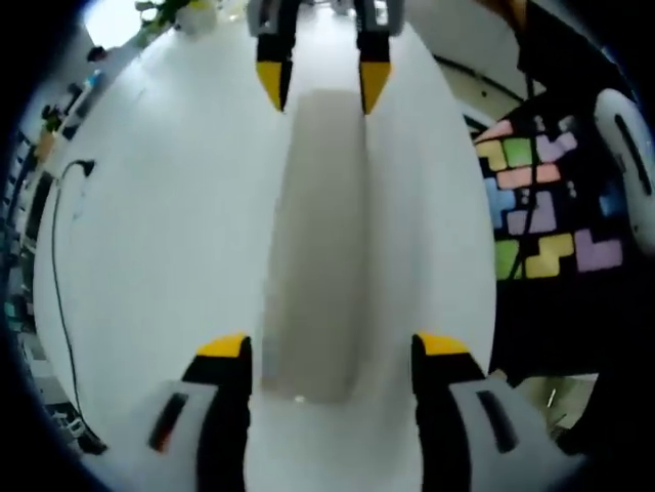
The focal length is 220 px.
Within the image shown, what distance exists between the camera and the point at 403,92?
0.193 metres

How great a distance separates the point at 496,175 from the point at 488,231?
0.245 ft

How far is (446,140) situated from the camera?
0.577 feet

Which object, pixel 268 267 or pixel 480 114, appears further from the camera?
pixel 480 114

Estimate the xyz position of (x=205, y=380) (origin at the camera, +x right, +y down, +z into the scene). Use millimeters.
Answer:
(-51, 54, 61)

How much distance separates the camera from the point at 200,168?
16.2cm

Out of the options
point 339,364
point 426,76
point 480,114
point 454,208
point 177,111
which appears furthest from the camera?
point 480,114

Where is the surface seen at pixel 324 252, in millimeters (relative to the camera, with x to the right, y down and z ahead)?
(-6, 6, 145)

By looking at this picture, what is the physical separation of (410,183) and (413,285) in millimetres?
80

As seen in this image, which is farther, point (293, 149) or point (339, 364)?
point (293, 149)

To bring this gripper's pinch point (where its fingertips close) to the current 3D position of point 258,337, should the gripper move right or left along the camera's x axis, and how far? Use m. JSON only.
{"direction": "left", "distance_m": 0.049}

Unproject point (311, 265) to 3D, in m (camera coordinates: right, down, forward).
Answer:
(-0.015, 0.015, 0.143)

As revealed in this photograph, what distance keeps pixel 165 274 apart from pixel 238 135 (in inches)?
5.59

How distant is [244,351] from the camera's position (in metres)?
0.091

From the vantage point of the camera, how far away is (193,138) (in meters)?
0.172

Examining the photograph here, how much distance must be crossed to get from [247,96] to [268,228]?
0.553ft

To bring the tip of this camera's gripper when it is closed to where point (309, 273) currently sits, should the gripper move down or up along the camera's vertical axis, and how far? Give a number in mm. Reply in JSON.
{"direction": "up", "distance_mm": 31}

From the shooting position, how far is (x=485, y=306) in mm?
138

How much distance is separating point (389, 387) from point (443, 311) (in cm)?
6.8

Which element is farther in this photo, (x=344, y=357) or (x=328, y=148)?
(x=328, y=148)

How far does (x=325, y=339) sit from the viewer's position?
0.131m

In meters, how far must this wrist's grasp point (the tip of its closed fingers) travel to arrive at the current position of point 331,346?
0.018

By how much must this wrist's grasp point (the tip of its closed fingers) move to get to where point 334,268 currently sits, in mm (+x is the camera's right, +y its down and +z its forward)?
(3, -34, 18)

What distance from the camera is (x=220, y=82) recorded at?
0.654 feet

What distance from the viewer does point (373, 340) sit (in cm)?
13.2

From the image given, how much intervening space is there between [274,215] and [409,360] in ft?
0.469

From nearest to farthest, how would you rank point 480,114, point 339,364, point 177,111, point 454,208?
point 339,364 → point 454,208 → point 177,111 → point 480,114
